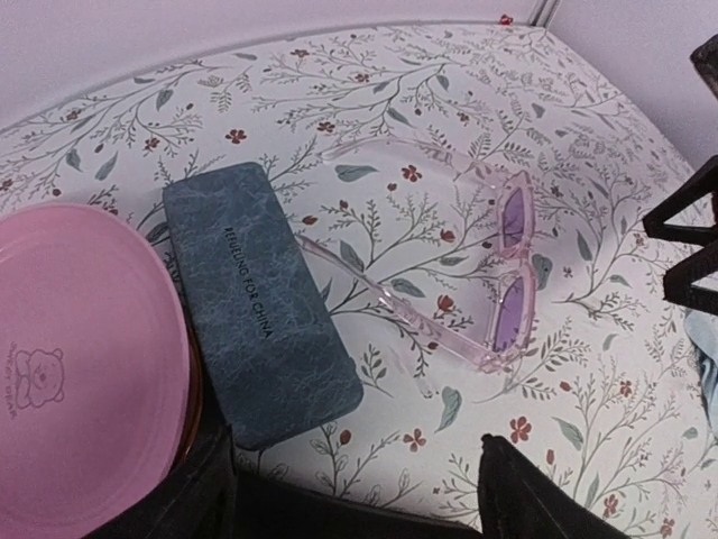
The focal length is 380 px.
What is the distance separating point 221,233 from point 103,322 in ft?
0.276

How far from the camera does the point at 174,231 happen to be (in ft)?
0.638

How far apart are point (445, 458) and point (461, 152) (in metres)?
0.244

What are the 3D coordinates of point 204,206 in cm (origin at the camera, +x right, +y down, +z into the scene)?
(-8.6, -3.3, 20.6)

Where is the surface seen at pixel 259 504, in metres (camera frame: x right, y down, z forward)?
(-0.041, 0.103, 0.138)

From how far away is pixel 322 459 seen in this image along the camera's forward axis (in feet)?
0.594

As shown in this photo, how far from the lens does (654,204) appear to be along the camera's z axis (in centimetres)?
34.6

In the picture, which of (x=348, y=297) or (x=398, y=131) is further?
(x=398, y=131)

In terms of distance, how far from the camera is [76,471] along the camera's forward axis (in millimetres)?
138

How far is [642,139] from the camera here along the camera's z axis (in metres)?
0.418

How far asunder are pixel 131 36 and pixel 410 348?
386 mm

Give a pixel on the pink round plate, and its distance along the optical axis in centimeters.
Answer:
(67, 371), 16.0 centimeters

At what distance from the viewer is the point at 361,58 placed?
1.213 ft

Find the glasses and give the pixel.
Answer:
(513, 312)

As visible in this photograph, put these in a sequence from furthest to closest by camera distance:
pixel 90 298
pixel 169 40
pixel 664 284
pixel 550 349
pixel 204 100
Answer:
pixel 169 40 → pixel 204 100 → pixel 550 349 → pixel 90 298 → pixel 664 284

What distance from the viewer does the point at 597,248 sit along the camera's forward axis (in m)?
0.289

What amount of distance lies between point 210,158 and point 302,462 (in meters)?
0.218

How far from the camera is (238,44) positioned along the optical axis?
362mm
